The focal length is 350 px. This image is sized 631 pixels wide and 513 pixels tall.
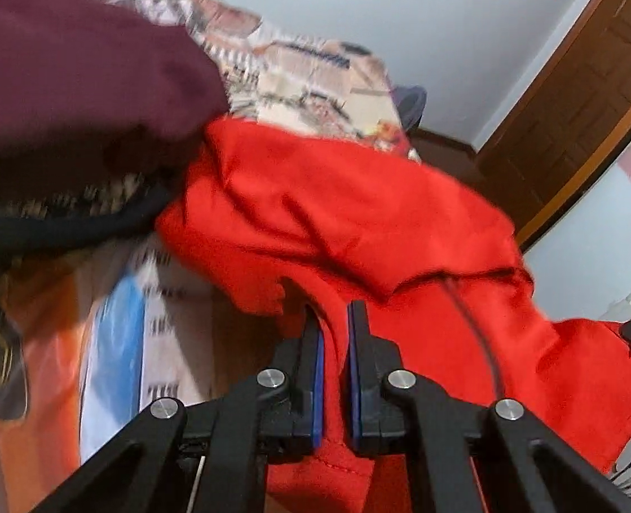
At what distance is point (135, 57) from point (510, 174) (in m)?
2.264

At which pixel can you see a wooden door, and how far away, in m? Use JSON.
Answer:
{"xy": [595, 87], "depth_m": 1.300}

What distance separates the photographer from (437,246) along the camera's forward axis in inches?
13.32

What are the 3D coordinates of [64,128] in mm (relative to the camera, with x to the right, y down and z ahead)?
(-137, -64, 140)

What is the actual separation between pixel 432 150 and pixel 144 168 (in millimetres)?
2032

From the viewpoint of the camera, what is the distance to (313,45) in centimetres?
68.9

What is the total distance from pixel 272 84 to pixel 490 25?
5.320ft

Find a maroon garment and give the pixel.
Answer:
(34, 87)

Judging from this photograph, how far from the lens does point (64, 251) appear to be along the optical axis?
0.961 feet

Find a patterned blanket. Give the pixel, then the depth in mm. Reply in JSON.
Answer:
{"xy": [292, 69], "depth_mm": 631}

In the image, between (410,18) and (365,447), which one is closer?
(365,447)

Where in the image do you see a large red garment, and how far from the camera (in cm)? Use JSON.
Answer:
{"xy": [349, 221], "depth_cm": 33.5}

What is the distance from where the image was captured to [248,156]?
1.077 feet

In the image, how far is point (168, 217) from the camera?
0.295 metres

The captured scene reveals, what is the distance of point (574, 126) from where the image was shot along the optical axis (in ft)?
4.844

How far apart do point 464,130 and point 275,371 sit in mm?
2433

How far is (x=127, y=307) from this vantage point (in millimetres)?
270

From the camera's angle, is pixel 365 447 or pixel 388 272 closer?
pixel 365 447

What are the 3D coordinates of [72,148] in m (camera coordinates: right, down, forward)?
(-0.142, -0.058, 0.156)

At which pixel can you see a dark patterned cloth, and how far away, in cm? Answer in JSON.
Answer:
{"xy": [48, 216], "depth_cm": 22.0}

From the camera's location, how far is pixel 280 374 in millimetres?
85

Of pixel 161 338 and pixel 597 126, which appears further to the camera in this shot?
pixel 597 126
